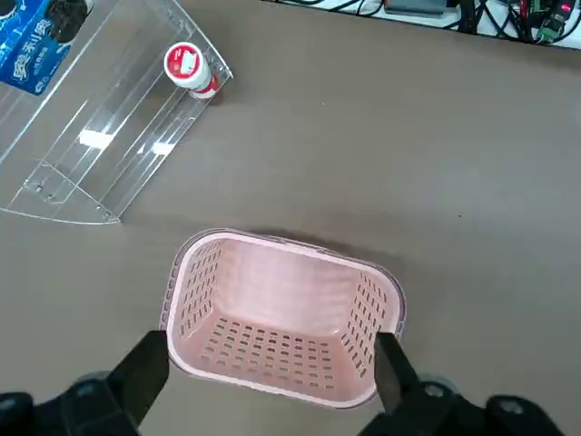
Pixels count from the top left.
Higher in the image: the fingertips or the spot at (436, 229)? The spot at (436, 229)
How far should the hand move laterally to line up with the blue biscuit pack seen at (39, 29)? Left 24.0 cm
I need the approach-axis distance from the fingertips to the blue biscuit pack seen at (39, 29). 20.7 cm
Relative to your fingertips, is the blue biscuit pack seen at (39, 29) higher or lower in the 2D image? Higher
